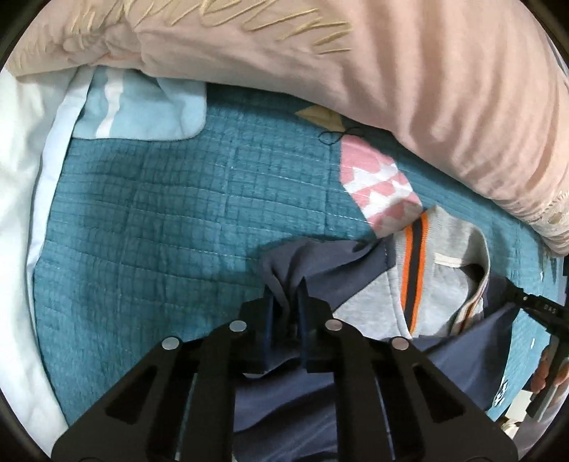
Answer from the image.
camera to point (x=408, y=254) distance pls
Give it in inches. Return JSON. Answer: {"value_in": 5.3}
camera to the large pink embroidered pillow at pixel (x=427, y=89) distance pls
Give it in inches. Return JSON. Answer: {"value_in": 2.9}
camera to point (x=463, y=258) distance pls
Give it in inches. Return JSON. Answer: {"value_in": 6.0}
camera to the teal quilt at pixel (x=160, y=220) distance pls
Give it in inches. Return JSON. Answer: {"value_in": 4.6}
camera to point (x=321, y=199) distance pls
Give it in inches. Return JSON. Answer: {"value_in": 5.6}
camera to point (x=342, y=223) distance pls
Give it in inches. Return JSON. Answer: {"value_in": 5.6}
